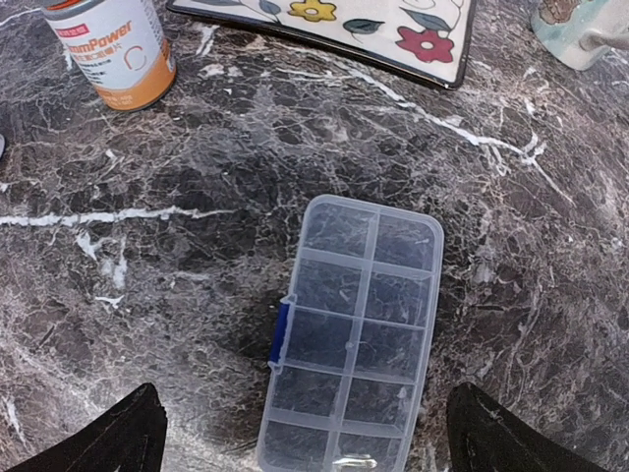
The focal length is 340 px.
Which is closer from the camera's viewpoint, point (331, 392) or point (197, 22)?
point (331, 392)

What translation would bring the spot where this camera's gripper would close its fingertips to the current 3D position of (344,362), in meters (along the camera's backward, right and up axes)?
(-0.058, 0.018, -0.007)

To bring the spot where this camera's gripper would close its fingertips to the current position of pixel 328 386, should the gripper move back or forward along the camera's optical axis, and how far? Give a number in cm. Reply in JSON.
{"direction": "forward", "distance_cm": 5.4}

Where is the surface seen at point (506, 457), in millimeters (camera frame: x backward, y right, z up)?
(-60, 50, -54)

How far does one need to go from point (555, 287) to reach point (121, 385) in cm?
25.0

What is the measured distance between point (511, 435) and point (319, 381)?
3.93 inches

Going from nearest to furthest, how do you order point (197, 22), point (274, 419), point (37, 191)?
1. point (274, 419)
2. point (37, 191)
3. point (197, 22)

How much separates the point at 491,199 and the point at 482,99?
0.244 ft

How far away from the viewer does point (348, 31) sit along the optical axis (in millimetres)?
187

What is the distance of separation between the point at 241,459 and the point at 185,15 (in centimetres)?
29.1

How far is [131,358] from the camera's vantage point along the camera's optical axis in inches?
5.79

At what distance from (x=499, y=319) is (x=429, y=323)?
0.141ft

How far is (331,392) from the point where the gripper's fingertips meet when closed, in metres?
0.059

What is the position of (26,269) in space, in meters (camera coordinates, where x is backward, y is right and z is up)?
(-0.155, -0.169, -0.020)

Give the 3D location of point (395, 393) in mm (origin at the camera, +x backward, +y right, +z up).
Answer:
(-148, 44, -76)

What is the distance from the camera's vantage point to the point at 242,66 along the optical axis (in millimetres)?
193

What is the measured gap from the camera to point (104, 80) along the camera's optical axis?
0.148m

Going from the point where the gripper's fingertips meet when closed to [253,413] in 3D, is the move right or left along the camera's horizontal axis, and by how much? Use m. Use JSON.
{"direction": "left", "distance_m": 0.025}

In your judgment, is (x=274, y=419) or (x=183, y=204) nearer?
(x=274, y=419)

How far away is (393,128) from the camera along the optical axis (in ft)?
0.606

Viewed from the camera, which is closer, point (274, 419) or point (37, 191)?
point (274, 419)

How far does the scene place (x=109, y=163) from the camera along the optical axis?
173 mm

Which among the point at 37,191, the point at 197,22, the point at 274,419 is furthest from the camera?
the point at 197,22

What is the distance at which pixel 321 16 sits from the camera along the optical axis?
19.5cm

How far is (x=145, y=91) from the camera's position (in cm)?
17.0

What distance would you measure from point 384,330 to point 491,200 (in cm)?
9.9

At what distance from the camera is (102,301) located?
0.504ft
